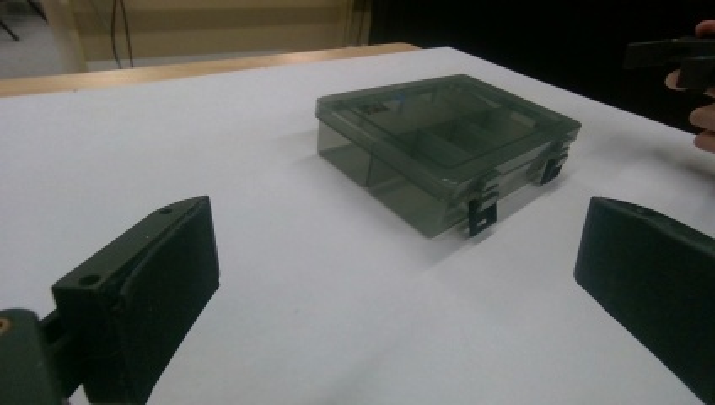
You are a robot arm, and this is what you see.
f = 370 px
**Work out how much farther the spot at (x=687, y=188) lies from the camera than the spot at (x=569, y=245) does. Report lengths in centimeters.**
10.3

**Identify whichever of the spot at (x=567, y=145) and the spot at (x=211, y=90) lies farther from the camera.**
spot at (x=211, y=90)

**How far away from the viewer does the spot at (x=122, y=181) sit? Report lengths in centimeters.**
23.9

**How far is the spot at (x=604, y=179) from where the picture was taken? Report lengths in centimeters.**
34.8

**Work out how far the spot at (x=172, y=184) is from the camera's viewpoint. Report lengths in centimeters.**
24.5

**Can you estimate how far the spot at (x=569, y=245) is from the spot at (x=122, y=181)? Report lengths in centimeters.**
30.7

